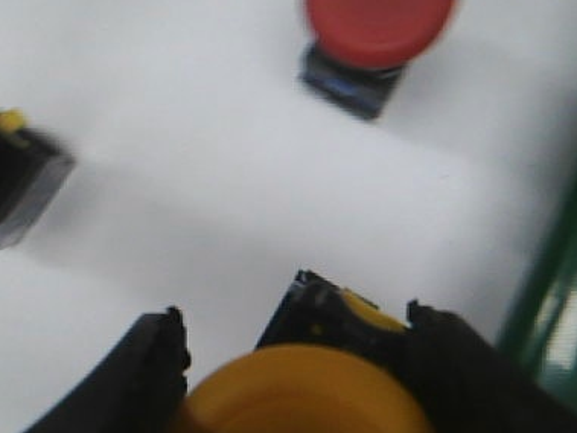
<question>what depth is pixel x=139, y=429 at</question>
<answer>It's about 97 mm away.</answer>
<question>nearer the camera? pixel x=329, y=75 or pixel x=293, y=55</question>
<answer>That's pixel x=329, y=75.</answer>
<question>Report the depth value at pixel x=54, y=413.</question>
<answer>About 89 mm.</answer>
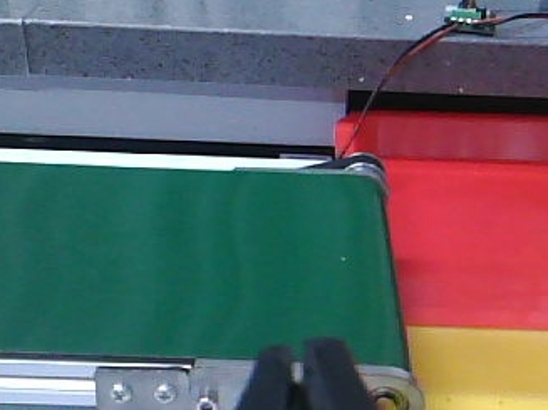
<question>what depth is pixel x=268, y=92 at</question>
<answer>It's about 587 mm away.</answer>
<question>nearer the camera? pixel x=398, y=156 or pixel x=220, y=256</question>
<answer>That's pixel x=220, y=256.</answer>
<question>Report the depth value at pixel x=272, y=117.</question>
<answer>About 597 mm.</answer>
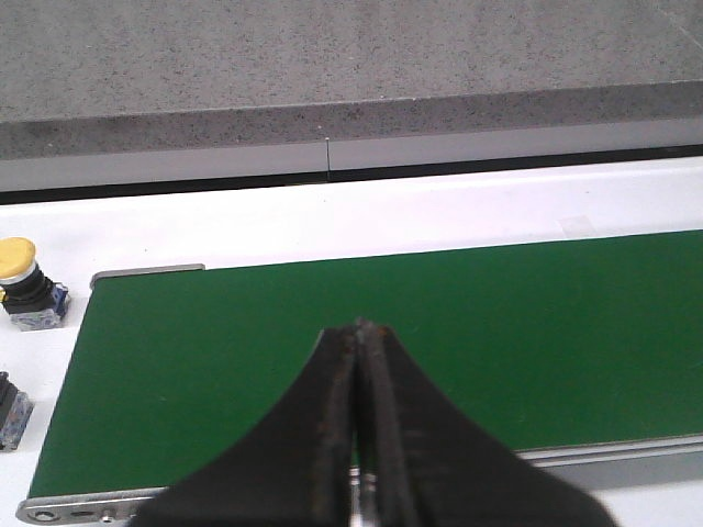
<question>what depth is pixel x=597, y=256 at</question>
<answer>It's about 388 mm away.</answer>
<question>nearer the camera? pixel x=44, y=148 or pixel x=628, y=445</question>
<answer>That's pixel x=628, y=445.</answer>
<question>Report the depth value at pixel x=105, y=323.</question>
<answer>About 356 mm.</answer>
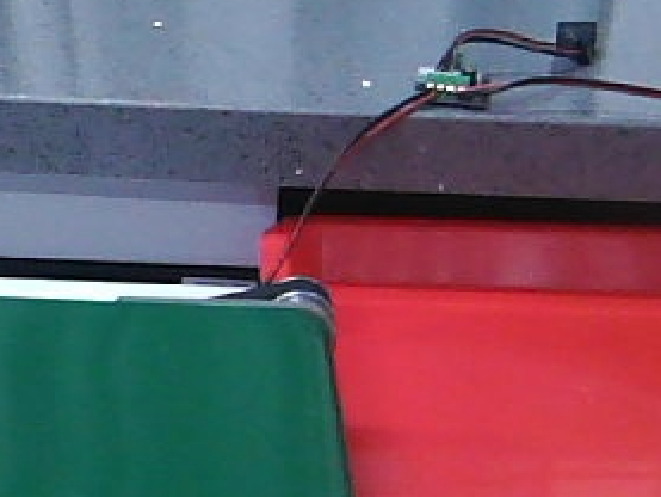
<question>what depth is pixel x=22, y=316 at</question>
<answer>It's about 400 mm away.</answer>
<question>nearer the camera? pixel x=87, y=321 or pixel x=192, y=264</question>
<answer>That's pixel x=87, y=321.</answer>
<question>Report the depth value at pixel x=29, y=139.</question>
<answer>About 555 mm.</answer>
